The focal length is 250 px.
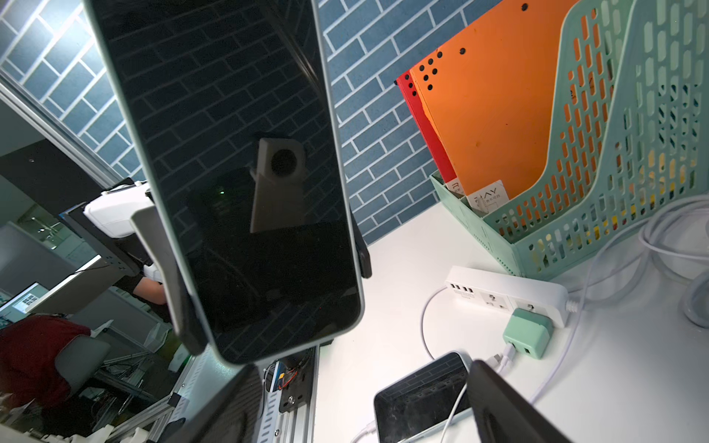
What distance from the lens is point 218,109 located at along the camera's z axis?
8.7 centimetres

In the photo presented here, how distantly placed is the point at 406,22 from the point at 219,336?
2.123 feet

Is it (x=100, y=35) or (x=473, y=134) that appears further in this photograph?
(x=473, y=134)

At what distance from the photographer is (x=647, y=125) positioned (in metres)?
0.27

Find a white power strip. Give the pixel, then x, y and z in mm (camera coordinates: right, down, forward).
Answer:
(505,291), at (199, 78, 331)

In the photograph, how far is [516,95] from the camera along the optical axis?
0.37 m

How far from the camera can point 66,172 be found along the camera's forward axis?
613 millimetres

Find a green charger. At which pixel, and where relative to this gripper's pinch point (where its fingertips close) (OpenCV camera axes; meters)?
(527, 337), offset (0.205, 0.072, 0.204)

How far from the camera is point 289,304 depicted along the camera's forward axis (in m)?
0.11

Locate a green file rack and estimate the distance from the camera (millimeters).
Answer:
(632, 172), 299 millimeters

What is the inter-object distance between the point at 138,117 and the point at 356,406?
1.408 ft

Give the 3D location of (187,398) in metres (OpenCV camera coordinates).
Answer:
(-0.451, 0.424, 0.661)

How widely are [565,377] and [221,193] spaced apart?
374 millimetres

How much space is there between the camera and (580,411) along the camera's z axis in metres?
0.25

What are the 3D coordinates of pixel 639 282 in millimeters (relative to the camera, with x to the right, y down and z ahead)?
(339, 61, 296)

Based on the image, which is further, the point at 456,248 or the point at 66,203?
the point at 66,203

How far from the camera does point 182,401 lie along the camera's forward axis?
0.66 metres

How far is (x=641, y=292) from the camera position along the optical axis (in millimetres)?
289

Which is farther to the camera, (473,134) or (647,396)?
(473,134)

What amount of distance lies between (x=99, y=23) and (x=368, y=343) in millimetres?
473
